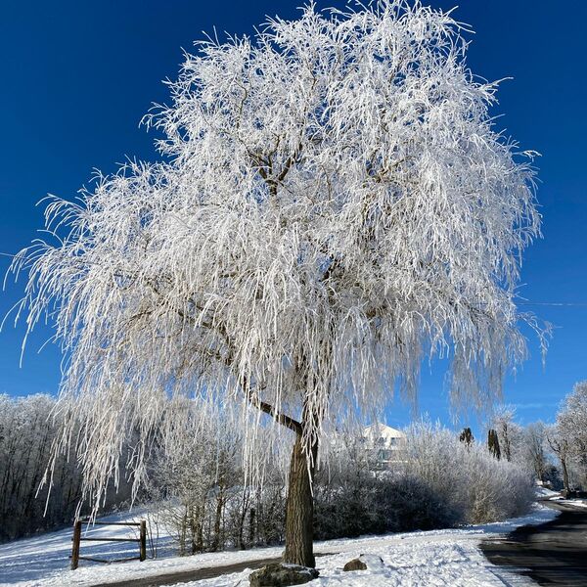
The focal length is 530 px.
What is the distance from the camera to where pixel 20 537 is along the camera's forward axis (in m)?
32.1

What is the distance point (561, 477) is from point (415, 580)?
7452 centimetres

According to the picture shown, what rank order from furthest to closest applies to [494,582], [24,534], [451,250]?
[24,534]
[494,582]
[451,250]

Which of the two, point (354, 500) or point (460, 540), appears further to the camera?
point (354, 500)

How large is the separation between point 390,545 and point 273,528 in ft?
15.8

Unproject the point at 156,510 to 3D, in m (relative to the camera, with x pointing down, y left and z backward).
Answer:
(6.29, 3.99, -15.38)

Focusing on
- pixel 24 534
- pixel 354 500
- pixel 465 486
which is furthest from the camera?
pixel 24 534

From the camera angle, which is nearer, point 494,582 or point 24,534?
point 494,582

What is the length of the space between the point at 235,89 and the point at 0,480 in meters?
37.1

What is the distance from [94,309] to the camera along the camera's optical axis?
6.48 metres

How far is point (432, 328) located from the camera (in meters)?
6.62

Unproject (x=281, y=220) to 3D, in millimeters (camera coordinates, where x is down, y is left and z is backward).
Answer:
(-947, 159, -6887)

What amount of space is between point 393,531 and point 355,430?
44.5 feet

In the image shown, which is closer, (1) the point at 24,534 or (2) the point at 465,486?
(2) the point at 465,486

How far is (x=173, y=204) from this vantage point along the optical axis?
7.28 m

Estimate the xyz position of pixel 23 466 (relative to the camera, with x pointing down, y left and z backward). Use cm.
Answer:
(1208, 1885, -3706)

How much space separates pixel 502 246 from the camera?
6.68 meters

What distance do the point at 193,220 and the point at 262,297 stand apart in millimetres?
1324

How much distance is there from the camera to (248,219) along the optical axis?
241 inches

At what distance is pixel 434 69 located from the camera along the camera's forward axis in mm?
7000

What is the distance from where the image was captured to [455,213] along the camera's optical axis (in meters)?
6.04

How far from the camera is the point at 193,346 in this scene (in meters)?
7.15

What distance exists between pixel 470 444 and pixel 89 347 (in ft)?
80.3
